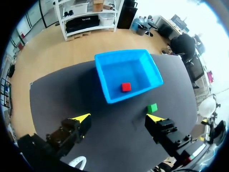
[INFO] the red cube near (125, 87) - width (centimeters): 3.5
[INFO] the green cube near (152, 107) depth estimate (centimeters): 26.9
[INFO] distance from the green cube near (152, 107) to the red cube near (125, 87) (centimeters): 13.6
[INFO] the red cube near (125, 87) depth value (centimeters): 26.4
